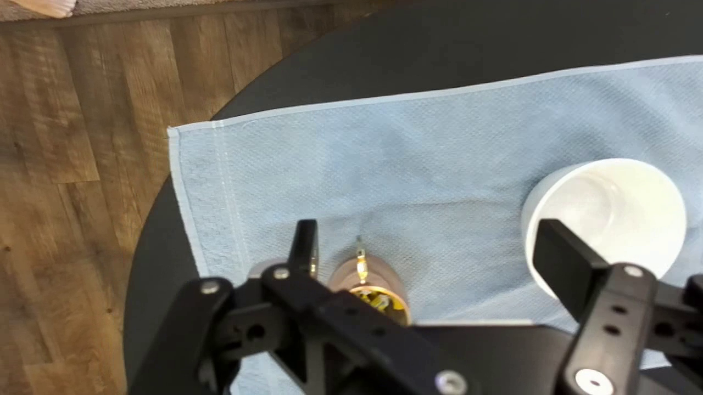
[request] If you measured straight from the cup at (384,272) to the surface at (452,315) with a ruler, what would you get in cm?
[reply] 13.5 centimeters
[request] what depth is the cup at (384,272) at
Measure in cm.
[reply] 44.2 centimeters
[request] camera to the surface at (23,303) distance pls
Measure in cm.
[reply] 131.8 centimeters
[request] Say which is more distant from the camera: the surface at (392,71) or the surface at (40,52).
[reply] the surface at (40,52)
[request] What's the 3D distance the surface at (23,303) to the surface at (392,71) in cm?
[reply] 151.0 centimeters
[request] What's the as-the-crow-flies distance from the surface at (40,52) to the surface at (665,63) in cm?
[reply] 138.3 centimeters
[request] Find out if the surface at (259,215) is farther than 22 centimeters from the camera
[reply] yes
